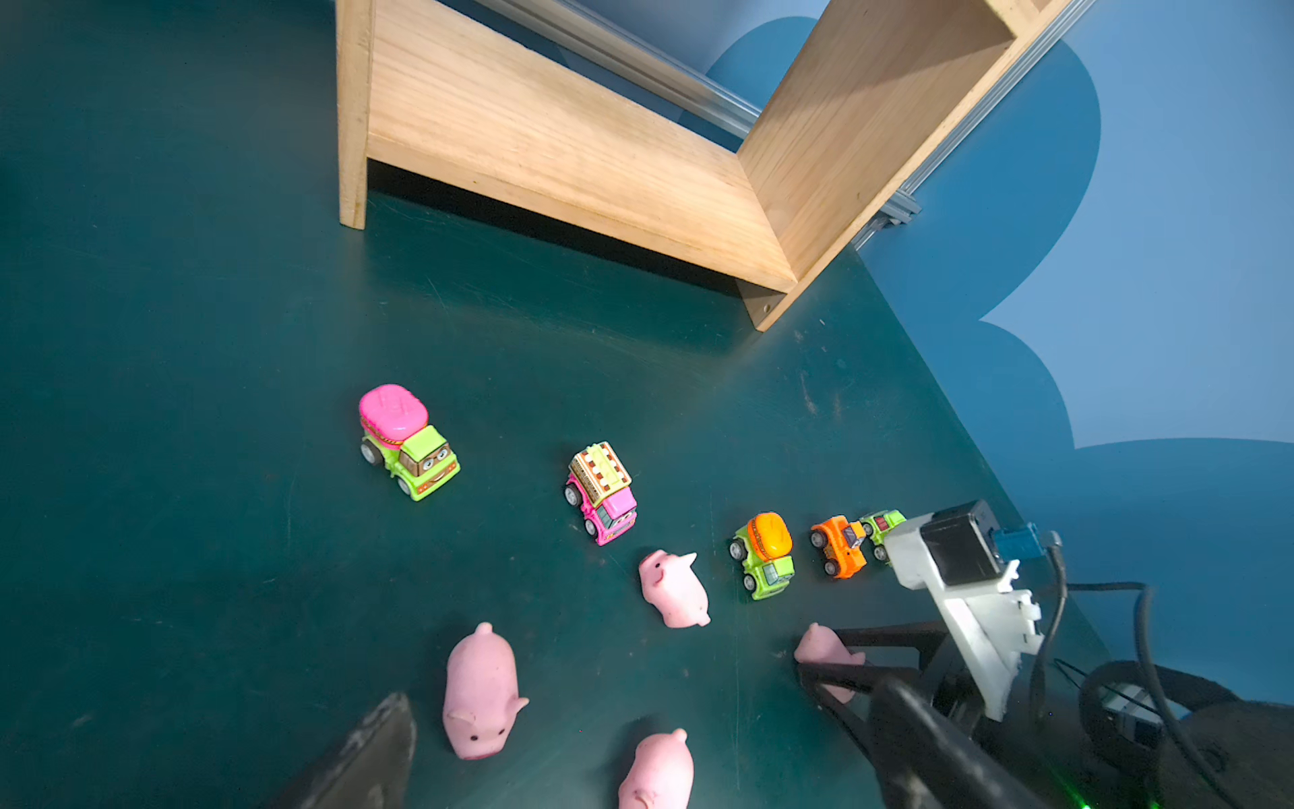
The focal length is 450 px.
### Is the pink pig at x=482, y=703 farther from the camera than the pink truck, or is it the other way around?
The pink truck

### Wider than 2 centimetres? I mean the pink truck.
Yes

### What's the overall length of the pink truck? No need to be exact. Say it as you would aloud.
Five centimetres

